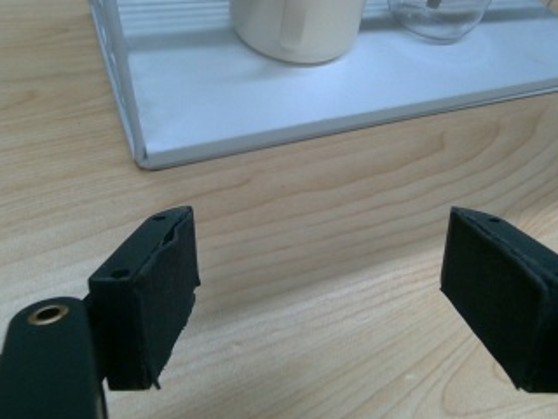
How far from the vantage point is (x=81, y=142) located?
196 mm

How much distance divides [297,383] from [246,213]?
8.0cm

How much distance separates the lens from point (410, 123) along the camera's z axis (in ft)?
0.81

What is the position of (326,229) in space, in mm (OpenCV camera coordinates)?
(24, 10, 187)

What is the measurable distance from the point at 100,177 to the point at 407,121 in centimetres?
18.7

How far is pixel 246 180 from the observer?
0.20m

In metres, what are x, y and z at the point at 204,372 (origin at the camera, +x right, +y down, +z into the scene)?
(-0.028, 0.061, 0.141)

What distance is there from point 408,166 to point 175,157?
0.13 m

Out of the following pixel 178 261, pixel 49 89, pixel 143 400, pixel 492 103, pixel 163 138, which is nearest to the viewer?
pixel 178 261

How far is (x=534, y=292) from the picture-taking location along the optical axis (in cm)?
6.8

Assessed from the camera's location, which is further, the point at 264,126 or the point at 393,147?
the point at 393,147

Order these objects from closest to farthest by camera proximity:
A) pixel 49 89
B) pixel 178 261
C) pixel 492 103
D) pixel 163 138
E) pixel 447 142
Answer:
pixel 178 261 → pixel 163 138 → pixel 49 89 → pixel 447 142 → pixel 492 103

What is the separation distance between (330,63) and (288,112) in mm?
60

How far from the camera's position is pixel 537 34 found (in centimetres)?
31.8

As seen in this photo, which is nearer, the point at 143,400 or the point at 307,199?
the point at 143,400

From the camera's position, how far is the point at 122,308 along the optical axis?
0.222 ft

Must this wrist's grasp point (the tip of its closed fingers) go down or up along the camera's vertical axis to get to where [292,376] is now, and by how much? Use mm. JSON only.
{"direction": "down", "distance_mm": 56}

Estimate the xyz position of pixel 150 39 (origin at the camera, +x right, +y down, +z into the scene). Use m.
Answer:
(-0.079, -0.104, 0.232)

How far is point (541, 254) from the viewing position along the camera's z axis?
0.244 feet

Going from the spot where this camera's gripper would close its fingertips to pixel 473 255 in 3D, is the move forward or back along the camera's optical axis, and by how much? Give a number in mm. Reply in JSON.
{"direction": "back", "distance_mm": 26}

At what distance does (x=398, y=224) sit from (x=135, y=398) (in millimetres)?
142

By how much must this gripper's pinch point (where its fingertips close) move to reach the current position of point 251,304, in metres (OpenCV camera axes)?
(-0.022, 0.032, 0.045)

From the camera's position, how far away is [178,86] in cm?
21.0

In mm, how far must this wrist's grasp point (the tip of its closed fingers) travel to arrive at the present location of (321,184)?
94

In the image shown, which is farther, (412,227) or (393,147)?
(393,147)

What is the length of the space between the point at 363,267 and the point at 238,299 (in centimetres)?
6.1

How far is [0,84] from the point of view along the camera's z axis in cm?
21.1
